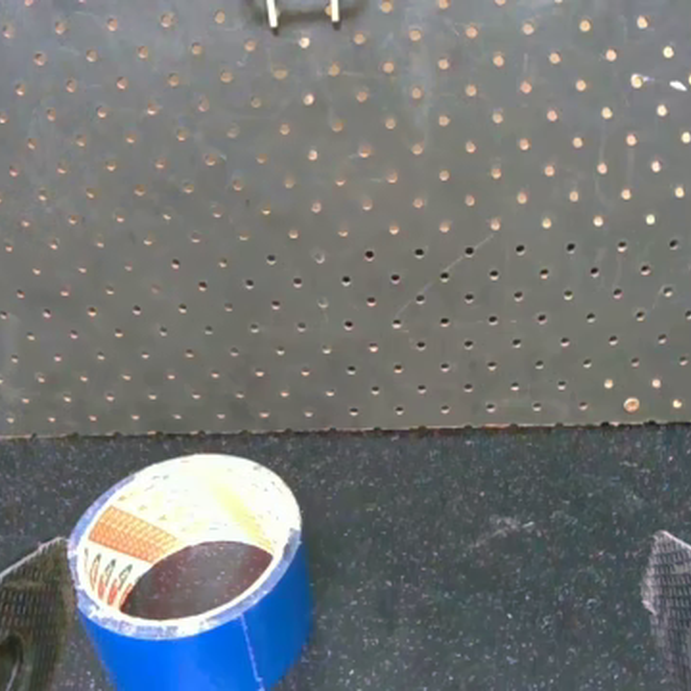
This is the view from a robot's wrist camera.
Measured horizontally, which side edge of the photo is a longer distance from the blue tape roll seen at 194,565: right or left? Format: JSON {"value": "right"}
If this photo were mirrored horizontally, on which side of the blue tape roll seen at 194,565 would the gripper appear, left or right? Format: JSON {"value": "left"}
